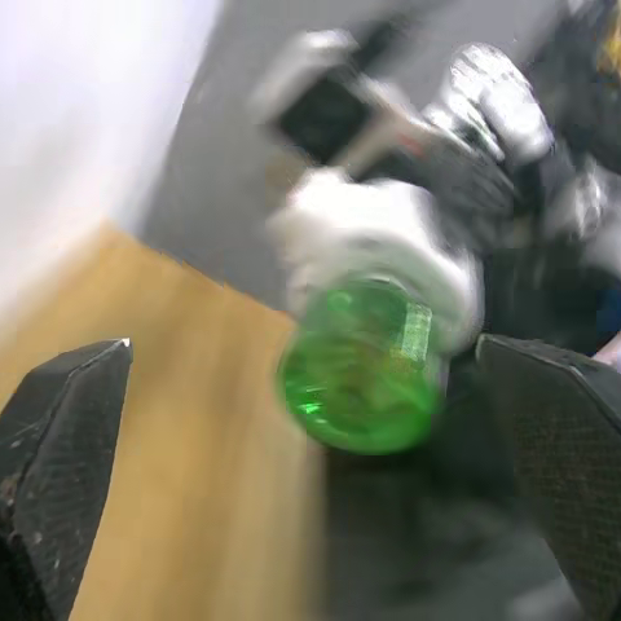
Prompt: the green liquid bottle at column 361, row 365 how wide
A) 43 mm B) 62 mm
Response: A

